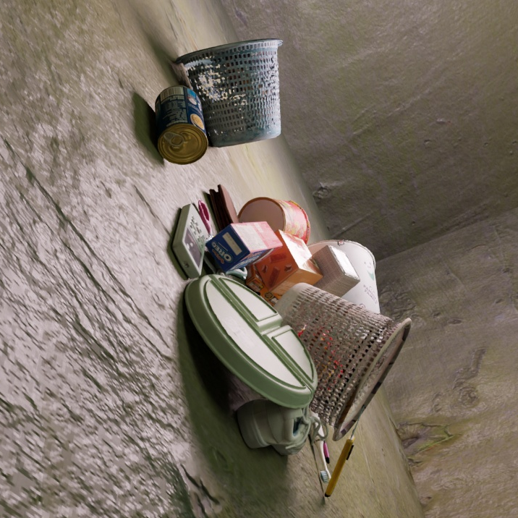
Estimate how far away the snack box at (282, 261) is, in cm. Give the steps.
Edges: (252, 277), (309, 249)
True span across the view ≈ 12.0 cm
Apparent span = √((309 - 252)² + (277 - 249)²) = 64 px
Focal length ≈ 660 px
Depth = focal length × true span / apparent span = 660 × 12.0 / 64 = 123.8 cm
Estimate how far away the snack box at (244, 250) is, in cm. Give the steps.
Edges: (214, 263), (270, 227)
True span across the view ≈ 11.0 cm
Apparent span = √((270 - 214)² + (263 - 227)²) = 67 px
Depth = focal length × true span / apparent span = 660 × 11.0 / 67 = 108.4 cm
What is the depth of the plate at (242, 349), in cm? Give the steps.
Edges: (195, 279), (307, 407)
True span across the view ≈ 23.1 cm
Apparent span = √((307 - 195)² + (407 - 279)²) = 170 px
Depth = focal length × true span / apparent span = 660 × 23.1 / 170 = 89.7 cm
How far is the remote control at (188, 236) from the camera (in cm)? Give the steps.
Edges: (197, 209), (183, 271)
True span across the view ≈ 9.1 cm
Apparent span = √((197 - 183)² + (271 - 209)²) = 64 px
Depth = focal length × true span / apparent span = 660 × 9.1 / 64 = 93.8 cm
